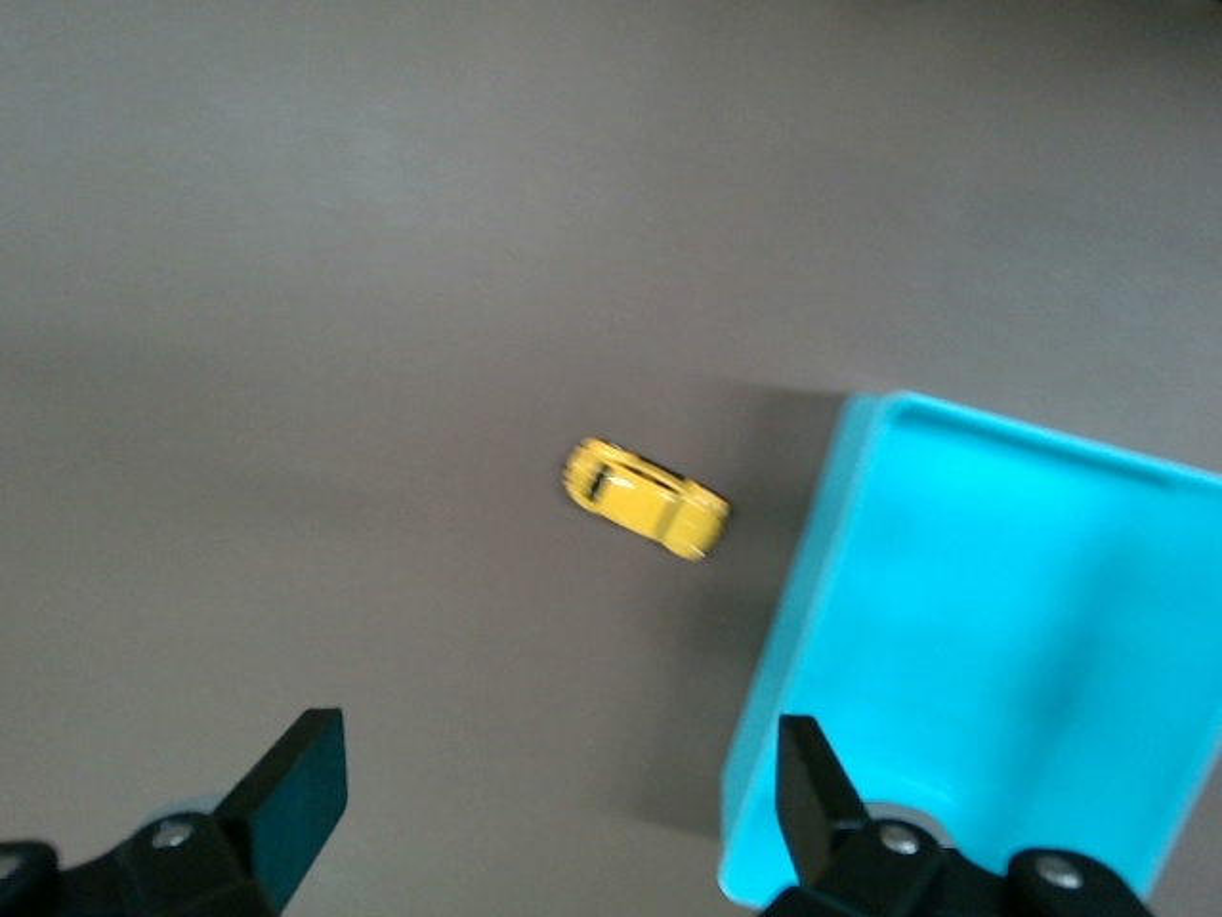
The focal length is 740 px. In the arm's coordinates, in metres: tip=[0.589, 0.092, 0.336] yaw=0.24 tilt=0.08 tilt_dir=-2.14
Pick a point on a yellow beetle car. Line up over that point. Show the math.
Yellow beetle car: pixel (625, 488)
Going straight down, the gripper lands at: (622, 470)
Gap right in the picture ≈ 0.002 m
Gap up in the picture ≈ -0.011 m
Picture right, in the arm's axes = (cos(yaw), sin(yaw)) = (cos(0.24), sin(0.24)) = (0.971, 0.238)
Picture up, in the arm's axes = (-sin(yaw), cos(yaw)) = (-0.238, 0.971)
Move = gap right × picture right + gap up × picture up = 0.002 × (0.971, 0.238) + (-0.011) × (-0.238, 0.971) = (0.005, -0.010) m
Target = tip + move = (0.589, 0.092) + (0.005, -0.010) = (0.594, 0.082) m
Distance to move = √(0.005² + (-0.010)²) = 0.011 m
Lined up before moving (within 0.02 m)? 0.011 < 0.02, so yes
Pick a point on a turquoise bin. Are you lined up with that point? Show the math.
Turquoise bin: pixel (995, 635)
Going straight down, the gripper lands at: (622, 470)
Gap right in the picture ≈ 0.256 m
Gap up in the picture ≈ -0.122 m
Picture right, in the arm's axes = (cos(yaw), sin(yaw)) = (cos(0.24), sin(0.24)) = (0.971, 0.238)
Picture up, in the arm's axes = (-sin(yaw), cos(yaw)) = (-0.238, 0.971)
Move = gap right × picture right + gap up × picture up = 0.256 × (0.971, 0.238) + (-0.122) × (-0.238, 0.971) = (0.278, -0.058) m
Target = tip + move = (0.589, 0.092) + (0.278, -0.058) = (0.867, 0.034) m
Distance to move = √(0.278² + (-0.058)²) = 0.284 m
Lined up (within 0.02 m)? 0.284 ≥ 0.02, so no
